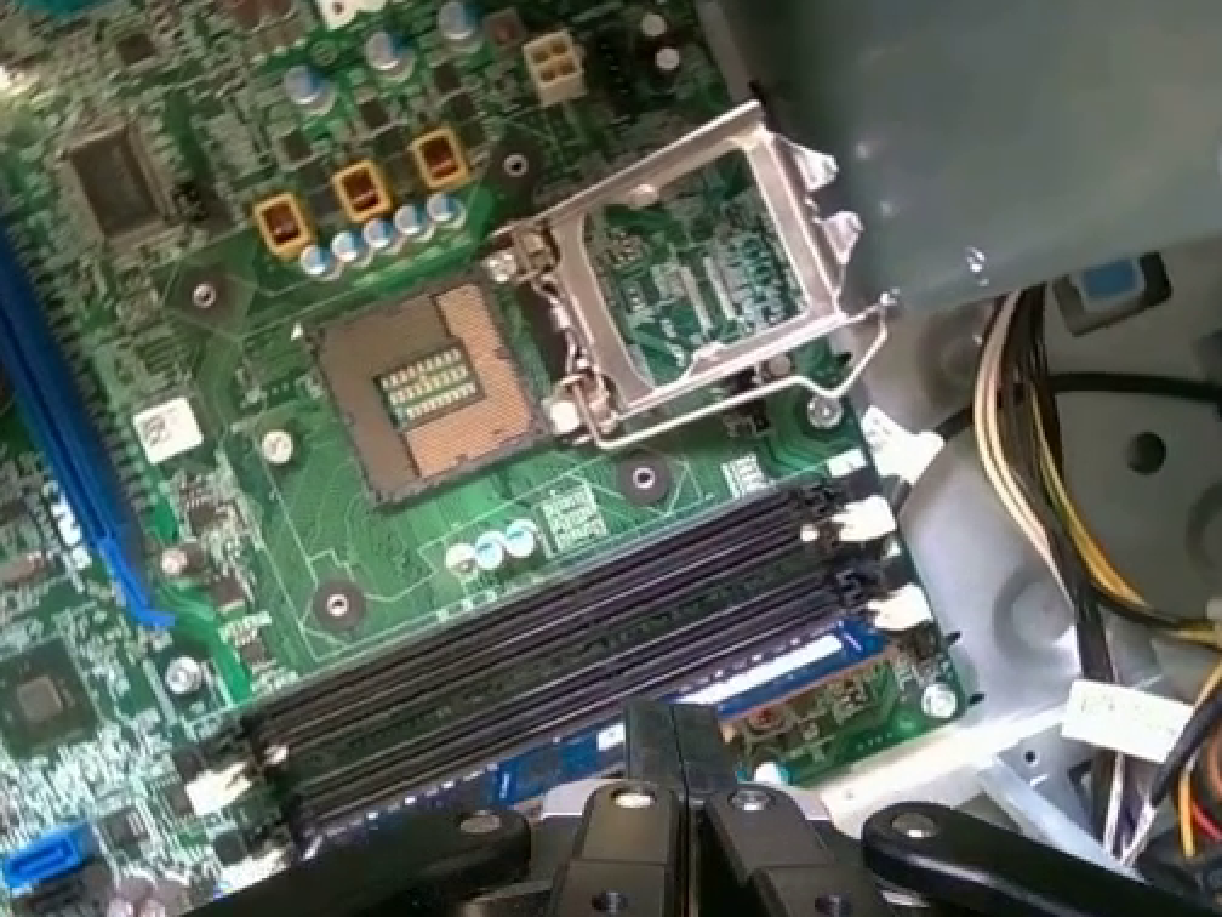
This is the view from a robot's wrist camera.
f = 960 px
How wide is the square chip socket located at (420, 374) from the gripper's point of view?
About 3.9 cm across.
what depth is the square chip socket located at (420, 374) at
Approximately 21.3 cm.
